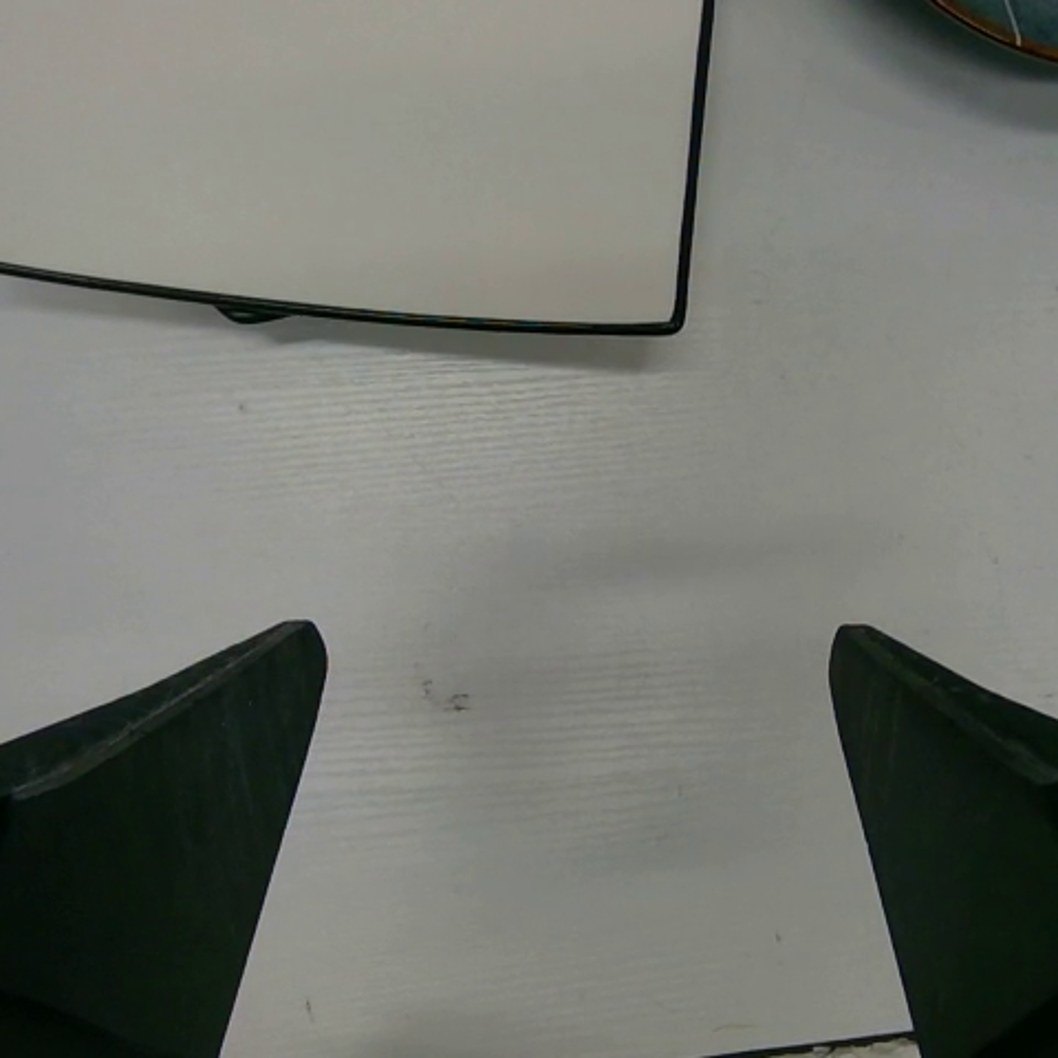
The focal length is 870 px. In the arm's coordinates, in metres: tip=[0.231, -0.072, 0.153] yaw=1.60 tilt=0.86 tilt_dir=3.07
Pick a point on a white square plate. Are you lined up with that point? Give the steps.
White square plate: pixel (331, 157)
Spot straight below the gripper: (540, 582)
Gap right in the picture ~ -0.062 m
Gap up in the picture ~ 0.124 m
Picture right, in the arm's axes = (cos(yaw), sin(yaw)) = (cos(1.60), sin(1.60)) = (-0.029, 1.000)
Picture up, in the arm's axes = (-sin(yaw), cos(yaw)) = (-1.000, -0.029)
Move = gap right * picture right + gap up * picture up = -0.062 * (-0.029, 1.000) + 0.124 * (-1.000, -0.029) = (-0.122, -0.066) m
New position = tip + move = (0.231, -0.072) + (-0.122, -0.066) = (0.109, -0.138) m
Distance to move = sqrt((-0.122)**2 + (-0.066)**2) = 0.139 m
Lined up (within 0.02 m)? 0.139 >= 0.02, so no
